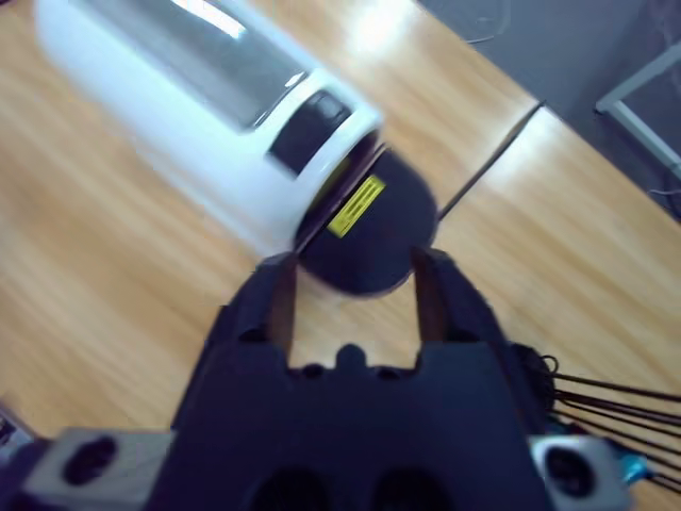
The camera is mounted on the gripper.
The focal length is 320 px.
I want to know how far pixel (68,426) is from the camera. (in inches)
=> 12.1 inches
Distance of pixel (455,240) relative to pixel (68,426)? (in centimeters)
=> 46.7 centimeters
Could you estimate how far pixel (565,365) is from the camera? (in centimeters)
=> 39.5 centimeters
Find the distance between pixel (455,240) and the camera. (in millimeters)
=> 399 millimeters
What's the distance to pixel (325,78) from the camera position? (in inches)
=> 6.5 inches
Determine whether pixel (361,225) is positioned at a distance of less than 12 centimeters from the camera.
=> no
